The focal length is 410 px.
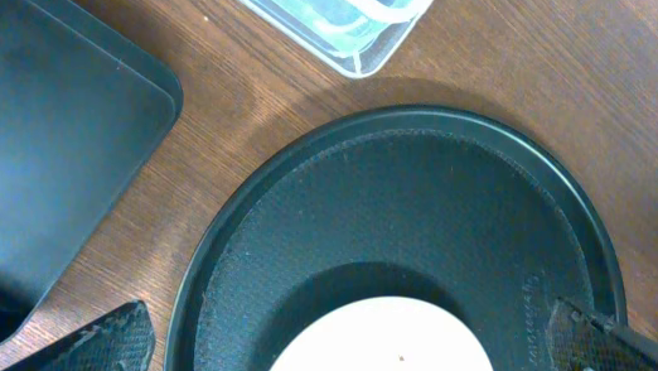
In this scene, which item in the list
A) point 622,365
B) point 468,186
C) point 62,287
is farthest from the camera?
point 468,186

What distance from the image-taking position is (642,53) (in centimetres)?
36.8

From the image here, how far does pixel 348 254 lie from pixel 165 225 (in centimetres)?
12.9

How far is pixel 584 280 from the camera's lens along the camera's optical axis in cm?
34.6

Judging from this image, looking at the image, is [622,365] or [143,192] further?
[143,192]

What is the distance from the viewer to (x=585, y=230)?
33.8 cm

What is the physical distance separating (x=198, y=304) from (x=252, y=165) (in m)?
0.100

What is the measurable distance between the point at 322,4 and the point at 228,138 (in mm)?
118

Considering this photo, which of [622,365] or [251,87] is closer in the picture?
[622,365]

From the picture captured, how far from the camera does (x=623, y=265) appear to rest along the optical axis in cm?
36.1

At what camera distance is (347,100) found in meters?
0.310

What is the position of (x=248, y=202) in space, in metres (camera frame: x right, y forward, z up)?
(-0.055, 0.287, -0.012)

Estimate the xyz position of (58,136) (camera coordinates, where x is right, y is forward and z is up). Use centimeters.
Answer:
(-17.2, 26.9, 3.1)

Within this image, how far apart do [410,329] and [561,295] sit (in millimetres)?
144

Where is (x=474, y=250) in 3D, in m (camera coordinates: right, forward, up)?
(0.118, 0.327, -0.053)

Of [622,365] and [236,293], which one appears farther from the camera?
[236,293]

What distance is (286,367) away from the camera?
28.1 centimetres

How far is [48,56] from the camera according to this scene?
268 mm

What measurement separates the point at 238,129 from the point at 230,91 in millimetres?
27

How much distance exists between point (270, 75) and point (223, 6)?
0.188 feet

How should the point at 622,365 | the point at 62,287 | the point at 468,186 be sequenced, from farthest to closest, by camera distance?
the point at 468,186 > the point at 62,287 > the point at 622,365

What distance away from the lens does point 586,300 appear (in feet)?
1.134

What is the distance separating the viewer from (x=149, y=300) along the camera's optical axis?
0.281 meters
